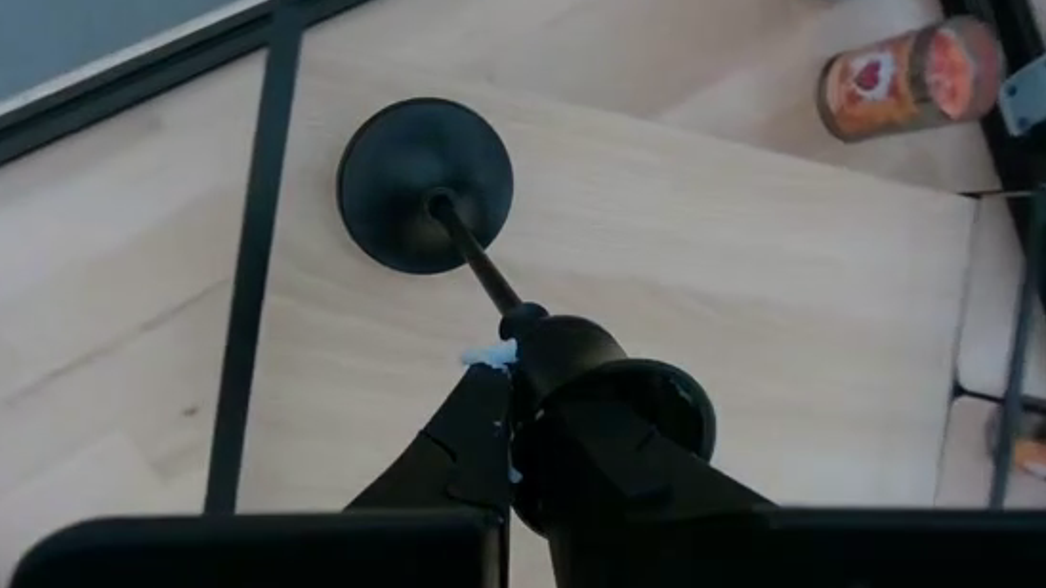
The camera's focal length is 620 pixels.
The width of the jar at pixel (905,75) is 7.0 cm.
